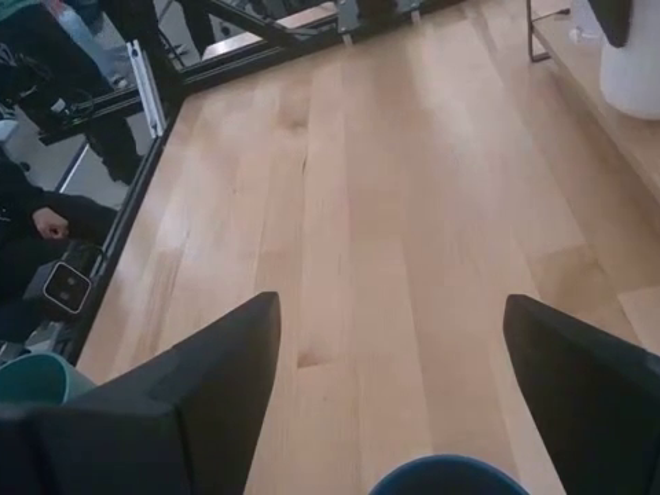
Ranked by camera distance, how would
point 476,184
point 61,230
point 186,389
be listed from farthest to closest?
point 61,230 > point 476,184 > point 186,389

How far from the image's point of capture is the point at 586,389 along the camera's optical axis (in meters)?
0.073

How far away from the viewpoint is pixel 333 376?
1.088 feet

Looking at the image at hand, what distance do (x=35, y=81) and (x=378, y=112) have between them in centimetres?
59.1

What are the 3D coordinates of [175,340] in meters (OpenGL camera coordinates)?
(-0.141, -0.085, -0.414)

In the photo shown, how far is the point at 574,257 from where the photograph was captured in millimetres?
321

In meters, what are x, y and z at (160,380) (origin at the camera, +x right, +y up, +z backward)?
(-0.024, -0.019, -0.064)

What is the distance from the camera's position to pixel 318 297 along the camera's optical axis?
38.5 centimetres

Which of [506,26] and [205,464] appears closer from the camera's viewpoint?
[205,464]

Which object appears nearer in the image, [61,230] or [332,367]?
[332,367]

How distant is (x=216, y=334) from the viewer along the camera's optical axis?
3.15 inches

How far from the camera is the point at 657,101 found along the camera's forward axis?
0.965ft

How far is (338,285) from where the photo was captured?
38.6cm

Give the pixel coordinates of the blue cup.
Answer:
[446,477]

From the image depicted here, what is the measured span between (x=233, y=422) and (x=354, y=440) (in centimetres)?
24.4

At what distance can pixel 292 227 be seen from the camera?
0.456 m

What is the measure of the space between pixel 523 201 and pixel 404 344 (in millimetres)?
162

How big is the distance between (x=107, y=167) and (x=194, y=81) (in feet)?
0.651
